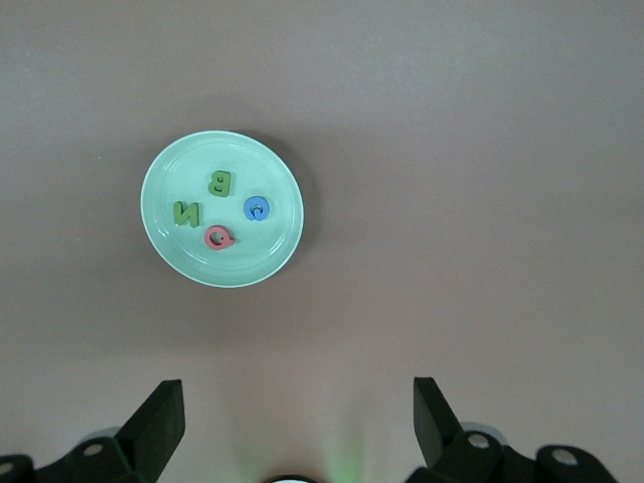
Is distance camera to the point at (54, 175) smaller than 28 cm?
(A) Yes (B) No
(B)
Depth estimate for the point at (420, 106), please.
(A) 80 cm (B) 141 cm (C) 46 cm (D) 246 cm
(C)
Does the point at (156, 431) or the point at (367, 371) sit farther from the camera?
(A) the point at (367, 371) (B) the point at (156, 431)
(A)
